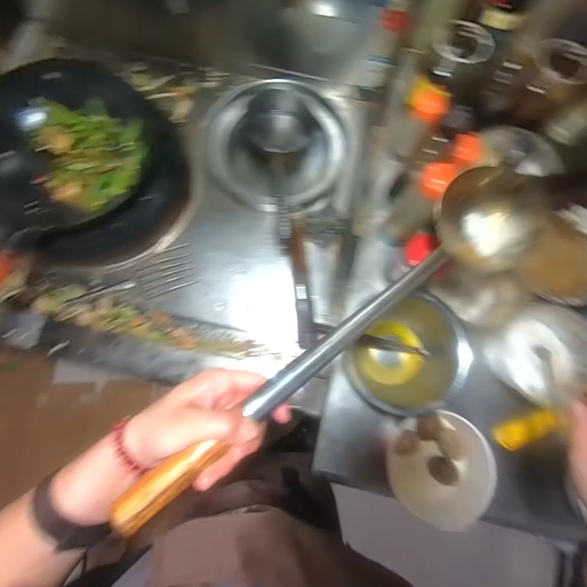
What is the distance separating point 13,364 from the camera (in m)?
1.379

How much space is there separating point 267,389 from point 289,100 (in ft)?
2.123

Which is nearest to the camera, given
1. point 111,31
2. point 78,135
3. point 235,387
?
point 235,387

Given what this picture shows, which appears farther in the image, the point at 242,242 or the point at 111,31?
the point at 111,31

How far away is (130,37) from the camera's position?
833 mm

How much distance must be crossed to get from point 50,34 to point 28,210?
527 mm

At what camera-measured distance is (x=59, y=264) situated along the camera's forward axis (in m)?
0.662

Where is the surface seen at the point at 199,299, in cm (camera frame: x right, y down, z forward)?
(-20.4, 1.4, 70.2)

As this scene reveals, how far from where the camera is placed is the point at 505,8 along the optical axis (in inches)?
21.27

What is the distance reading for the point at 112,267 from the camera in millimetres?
700

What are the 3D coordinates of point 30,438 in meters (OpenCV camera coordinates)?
(-1.049, 0.580, 1.290)

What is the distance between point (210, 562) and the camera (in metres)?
0.238

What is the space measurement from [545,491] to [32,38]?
146.0 centimetres

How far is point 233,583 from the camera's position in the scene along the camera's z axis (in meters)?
0.225

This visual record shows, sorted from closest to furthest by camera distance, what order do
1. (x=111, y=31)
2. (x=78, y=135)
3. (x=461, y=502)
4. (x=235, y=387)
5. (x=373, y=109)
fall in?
(x=235, y=387) → (x=461, y=502) → (x=78, y=135) → (x=373, y=109) → (x=111, y=31)

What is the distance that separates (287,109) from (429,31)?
0.305 m

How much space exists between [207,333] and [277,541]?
0.457 m

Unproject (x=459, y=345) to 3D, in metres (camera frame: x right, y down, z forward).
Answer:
(0.266, 0.084, 0.516)

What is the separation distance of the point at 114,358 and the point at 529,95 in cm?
91.5

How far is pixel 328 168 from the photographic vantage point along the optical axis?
2.436ft

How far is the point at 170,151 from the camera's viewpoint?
2.347 ft

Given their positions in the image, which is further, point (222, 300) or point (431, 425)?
point (222, 300)

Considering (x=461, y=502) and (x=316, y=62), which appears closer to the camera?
(x=461, y=502)
